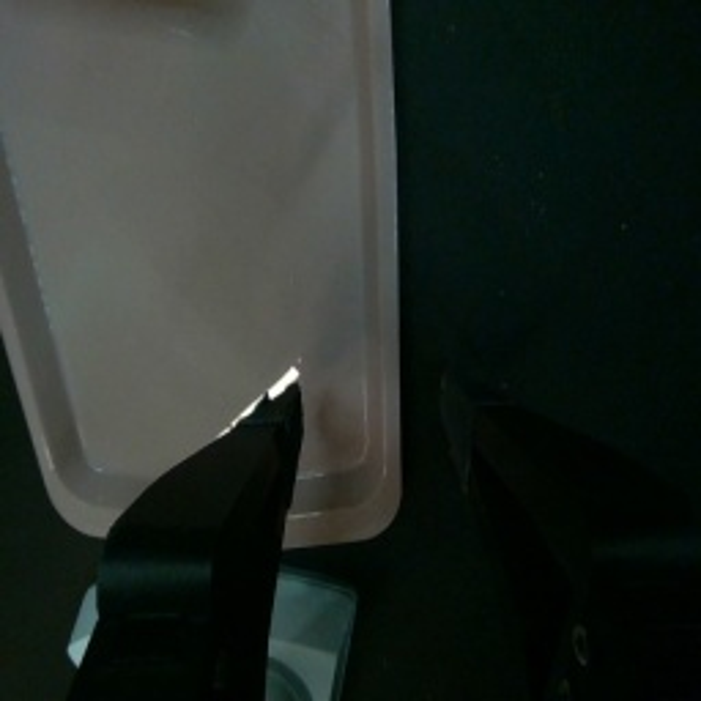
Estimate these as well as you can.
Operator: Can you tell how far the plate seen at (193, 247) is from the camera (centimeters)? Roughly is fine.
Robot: 15 cm
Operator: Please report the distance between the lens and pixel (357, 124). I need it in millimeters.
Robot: 138 mm
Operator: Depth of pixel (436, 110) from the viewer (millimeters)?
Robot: 135 mm
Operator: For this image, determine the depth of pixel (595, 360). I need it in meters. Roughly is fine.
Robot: 0.15 m
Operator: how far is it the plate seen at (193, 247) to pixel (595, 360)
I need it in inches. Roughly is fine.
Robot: 6 in
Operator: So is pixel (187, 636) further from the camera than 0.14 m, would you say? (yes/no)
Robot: No
